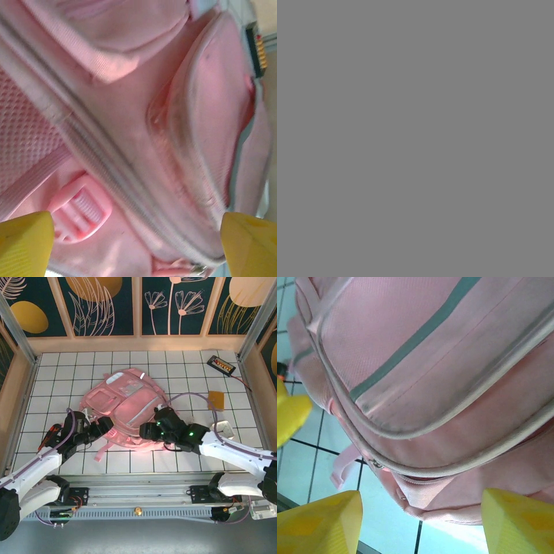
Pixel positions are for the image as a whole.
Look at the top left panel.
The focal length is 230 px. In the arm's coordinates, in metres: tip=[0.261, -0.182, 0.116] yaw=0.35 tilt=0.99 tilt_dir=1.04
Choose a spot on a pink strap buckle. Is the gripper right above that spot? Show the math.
Pink strap buckle: at (79, 210)
Where the gripper would land: (63, 206)
Offset right in the picture: about 0.010 m
Offset up in the picture: about -0.004 m
Picture right, in the arm's axes = (cos(yaw), sin(yaw)) = (cos(0.35), sin(0.35)) = (0.939, 0.343)
Picture up, in the arm's axes = (-sin(yaw), cos(yaw)) = (-0.343, 0.939)
Move = offset right * picture right + offset up * picture up = 0.010 * (0.939, 0.343) + (-0.004) * (-0.343, 0.939) = (0.011, 0.000) m
Target = tip + move = (0.261, -0.182) + (0.011, 0.000) = (0.272, -0.182) m
Length of the move = sqrt(0.011^2 + 0.000^2) = 0.011 m
Lined up (within 0.02 m)? 0.011 < 0.02, so yes
